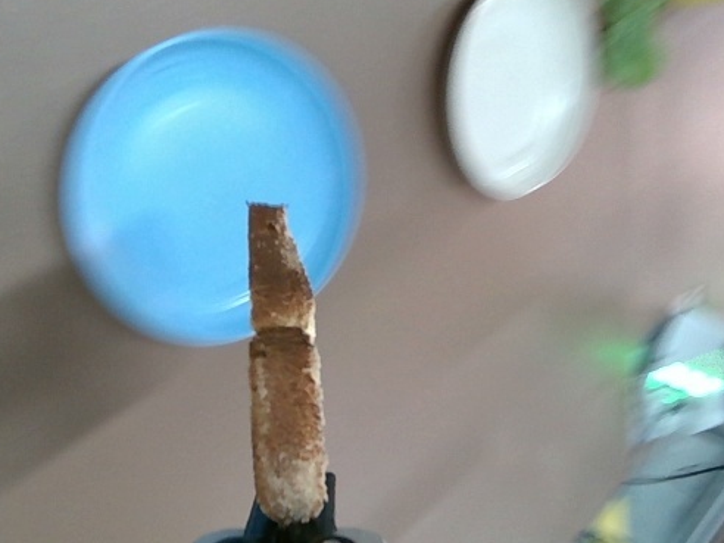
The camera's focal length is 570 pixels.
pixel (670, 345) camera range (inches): 35.3
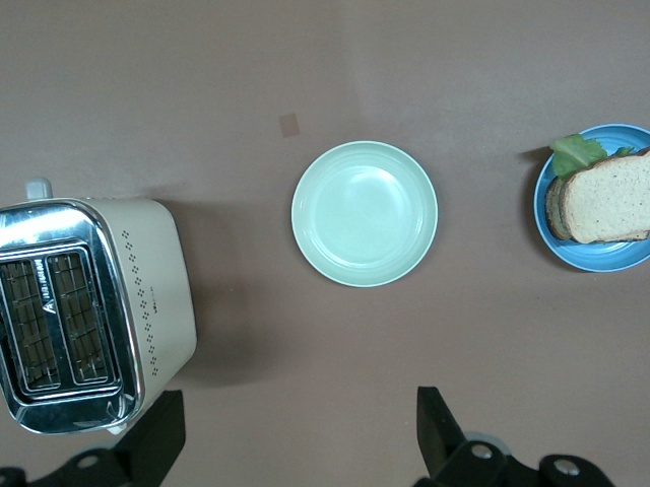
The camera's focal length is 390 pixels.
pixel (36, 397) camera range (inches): 16.2
